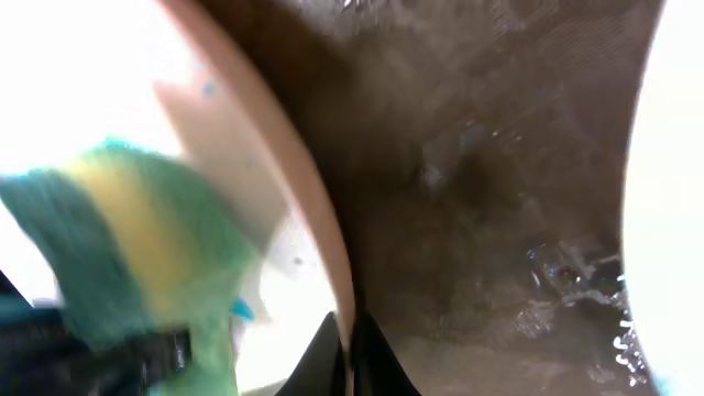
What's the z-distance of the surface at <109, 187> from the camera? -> ~9.4 cm
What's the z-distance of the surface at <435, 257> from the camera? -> ~7.9 cm
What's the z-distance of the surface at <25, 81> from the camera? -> ~10.0 cm
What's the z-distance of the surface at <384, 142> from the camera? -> ~7.2 cm
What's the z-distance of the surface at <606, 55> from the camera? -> ~5.0 cm
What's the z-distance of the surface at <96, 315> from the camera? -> ~9.3 cm
